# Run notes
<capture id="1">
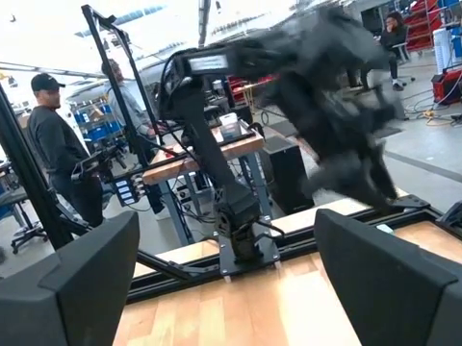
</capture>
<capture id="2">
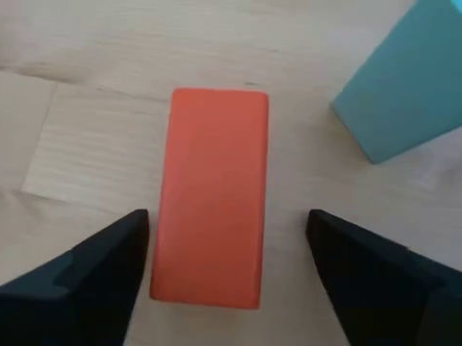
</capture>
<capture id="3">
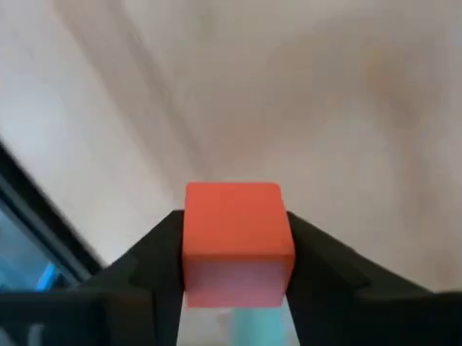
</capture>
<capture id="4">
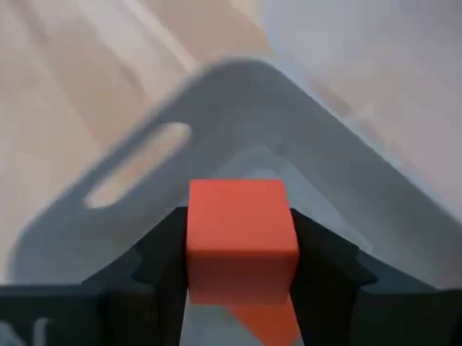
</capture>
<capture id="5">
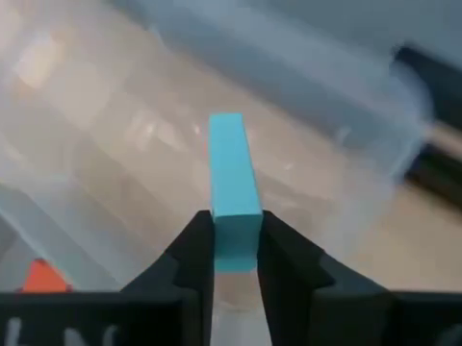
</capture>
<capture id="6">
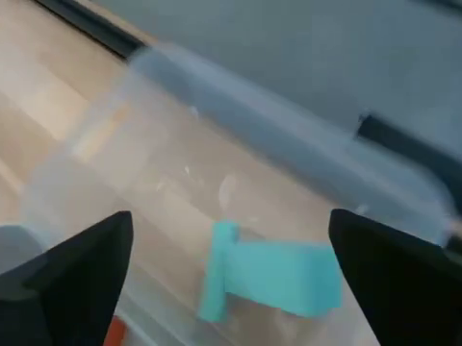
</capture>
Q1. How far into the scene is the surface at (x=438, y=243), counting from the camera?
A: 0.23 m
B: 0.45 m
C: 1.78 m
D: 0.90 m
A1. A: 0.23 m

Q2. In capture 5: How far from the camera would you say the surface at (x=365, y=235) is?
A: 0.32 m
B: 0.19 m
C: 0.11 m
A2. B: 0.19 m

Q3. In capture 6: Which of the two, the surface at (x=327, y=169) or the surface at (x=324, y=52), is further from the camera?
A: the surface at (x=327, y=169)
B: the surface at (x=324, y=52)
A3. B: the surface at (x=324, y=52)

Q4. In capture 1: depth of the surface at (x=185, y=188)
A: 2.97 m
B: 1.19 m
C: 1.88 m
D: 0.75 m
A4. A: 2.97 m

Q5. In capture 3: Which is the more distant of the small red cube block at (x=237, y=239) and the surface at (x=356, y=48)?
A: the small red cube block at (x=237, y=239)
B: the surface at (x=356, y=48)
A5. B: the surface at (x=356, y=48)

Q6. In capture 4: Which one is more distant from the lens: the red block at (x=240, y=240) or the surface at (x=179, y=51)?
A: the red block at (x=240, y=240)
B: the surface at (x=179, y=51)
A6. B: the surface at (x=179, y=51)

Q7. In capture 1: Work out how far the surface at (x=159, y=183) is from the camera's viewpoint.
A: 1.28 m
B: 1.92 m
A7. B: 1.92 m

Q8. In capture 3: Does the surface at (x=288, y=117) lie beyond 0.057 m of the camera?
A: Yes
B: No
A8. A: Yes

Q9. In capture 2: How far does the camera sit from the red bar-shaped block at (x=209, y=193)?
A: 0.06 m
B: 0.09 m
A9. B: 0.09 m

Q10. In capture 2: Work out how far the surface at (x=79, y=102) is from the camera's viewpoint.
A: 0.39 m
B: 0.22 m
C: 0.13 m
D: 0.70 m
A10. C: 0.13 m

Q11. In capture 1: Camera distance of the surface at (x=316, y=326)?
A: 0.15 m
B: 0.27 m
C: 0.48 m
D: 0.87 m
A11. C: 0.48 m

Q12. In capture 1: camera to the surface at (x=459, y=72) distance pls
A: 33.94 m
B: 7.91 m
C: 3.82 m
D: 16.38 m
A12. C: 3.82 m

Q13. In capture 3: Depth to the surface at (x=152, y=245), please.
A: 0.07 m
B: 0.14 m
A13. A: 0.07 m

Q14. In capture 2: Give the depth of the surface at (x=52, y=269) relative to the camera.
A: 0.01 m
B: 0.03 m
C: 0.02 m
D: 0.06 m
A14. D: 0.06 m

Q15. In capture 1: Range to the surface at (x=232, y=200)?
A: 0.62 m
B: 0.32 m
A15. A: 0.62 m

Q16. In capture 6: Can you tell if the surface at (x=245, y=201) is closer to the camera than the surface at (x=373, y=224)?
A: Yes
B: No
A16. B: No

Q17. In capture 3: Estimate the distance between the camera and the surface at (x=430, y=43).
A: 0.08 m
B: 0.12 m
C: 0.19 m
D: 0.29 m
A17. B: 0.12 m

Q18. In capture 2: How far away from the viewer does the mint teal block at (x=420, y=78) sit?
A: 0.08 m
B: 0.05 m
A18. A: 0.08 m

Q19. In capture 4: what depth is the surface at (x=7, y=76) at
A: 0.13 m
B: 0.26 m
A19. B: 0.26 m

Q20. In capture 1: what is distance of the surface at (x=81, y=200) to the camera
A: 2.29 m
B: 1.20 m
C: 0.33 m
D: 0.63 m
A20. A: 2.29 m

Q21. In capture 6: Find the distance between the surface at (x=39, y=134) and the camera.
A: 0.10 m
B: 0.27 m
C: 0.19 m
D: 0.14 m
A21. B: 0.27 m

